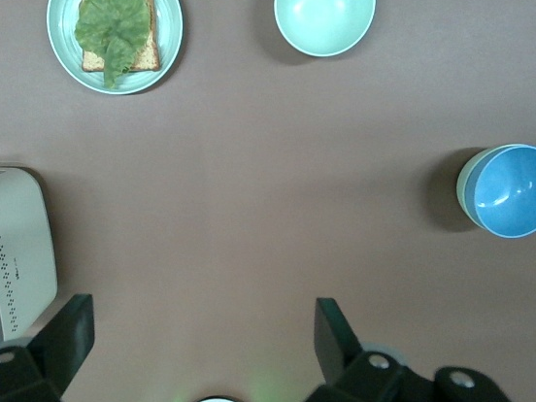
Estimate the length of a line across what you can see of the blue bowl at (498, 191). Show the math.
Actual size ≈ 12.8 cm
Edge pixels: (496, 148), (496, 235)
Apparent size = 235 − 148 = 87 px
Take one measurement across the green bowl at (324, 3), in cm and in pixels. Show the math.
Actual size ≈ 13.6 cm
Edge pixels: (274, 3), (375, 3)
Apparent size = 375 − 274 = 101 px
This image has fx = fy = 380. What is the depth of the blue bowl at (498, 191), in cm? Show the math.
Depth = focal length × actual size ÷ apparent size = 380 × 12.8 ÷ 87 = 55.9 cm
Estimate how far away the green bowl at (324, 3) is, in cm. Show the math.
Depth = focal length × actual size ÷ apparent size = 380 × 13.6 ÷ 101 = 51.2 cm
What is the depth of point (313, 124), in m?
0.591
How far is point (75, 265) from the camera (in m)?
0.653
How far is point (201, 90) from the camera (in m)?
0.585
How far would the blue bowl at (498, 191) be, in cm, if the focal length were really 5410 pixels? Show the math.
Depth = focal length × actual size ÷ apparent size = 5410 × 12.8 ÷ 87 = 796.0 cm
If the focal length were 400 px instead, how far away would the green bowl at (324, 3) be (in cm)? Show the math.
Depth = focal length × actual size ÷ apparent size = 400 × 13.6 ÷ 101 = 53.9 cm
